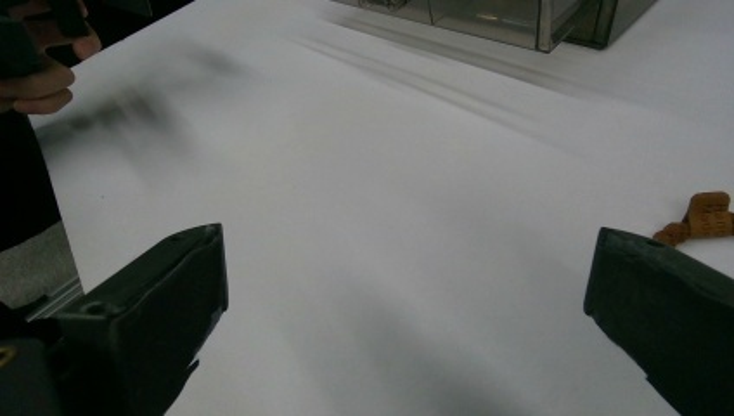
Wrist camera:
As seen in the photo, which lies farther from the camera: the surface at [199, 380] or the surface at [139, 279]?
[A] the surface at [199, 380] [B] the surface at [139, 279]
A
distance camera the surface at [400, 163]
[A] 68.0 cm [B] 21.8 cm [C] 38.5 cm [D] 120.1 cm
B
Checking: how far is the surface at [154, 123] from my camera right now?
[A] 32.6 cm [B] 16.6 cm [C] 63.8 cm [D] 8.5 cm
A
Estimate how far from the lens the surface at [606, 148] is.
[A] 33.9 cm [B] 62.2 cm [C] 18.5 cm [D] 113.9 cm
C
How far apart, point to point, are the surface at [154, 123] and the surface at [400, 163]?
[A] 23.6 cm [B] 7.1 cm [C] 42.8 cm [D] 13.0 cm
A
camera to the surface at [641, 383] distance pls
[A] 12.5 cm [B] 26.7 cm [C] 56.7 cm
A
